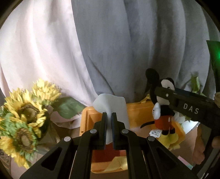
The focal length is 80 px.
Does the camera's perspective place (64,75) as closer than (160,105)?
No

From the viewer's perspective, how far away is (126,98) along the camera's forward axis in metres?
0.29

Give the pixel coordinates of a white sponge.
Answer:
[111, 103]

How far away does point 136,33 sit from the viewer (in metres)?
0.17

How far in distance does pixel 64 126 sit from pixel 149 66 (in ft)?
1.44

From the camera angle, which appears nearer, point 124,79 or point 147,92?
point 124,79

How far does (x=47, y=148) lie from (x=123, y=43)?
0.34 m

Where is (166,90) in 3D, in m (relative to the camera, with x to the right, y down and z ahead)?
(0.093, -0.004, 0.112)

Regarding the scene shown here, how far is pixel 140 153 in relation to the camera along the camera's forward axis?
47mm

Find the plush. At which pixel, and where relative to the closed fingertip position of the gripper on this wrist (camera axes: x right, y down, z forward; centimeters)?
(162, 110), offset (9.7, -0.4, -0.2)

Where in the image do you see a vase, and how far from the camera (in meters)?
(48, 137), 0.157 meters

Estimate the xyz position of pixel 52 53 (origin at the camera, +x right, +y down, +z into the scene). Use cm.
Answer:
(-14.5, -10.3, 16.2)

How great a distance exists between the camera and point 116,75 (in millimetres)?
227

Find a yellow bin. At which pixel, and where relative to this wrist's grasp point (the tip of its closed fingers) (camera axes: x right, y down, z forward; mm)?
(139, 110), offset (107, 26, 152)

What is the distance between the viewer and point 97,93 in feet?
1.15

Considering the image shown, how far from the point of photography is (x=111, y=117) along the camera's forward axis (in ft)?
0.35

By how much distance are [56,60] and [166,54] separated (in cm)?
30.9

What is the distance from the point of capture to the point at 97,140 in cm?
6.9

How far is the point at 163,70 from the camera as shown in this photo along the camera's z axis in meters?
0.22

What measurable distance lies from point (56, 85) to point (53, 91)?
0.05m

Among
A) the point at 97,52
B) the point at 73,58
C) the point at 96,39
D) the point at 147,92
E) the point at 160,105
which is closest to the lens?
the point at 160,105
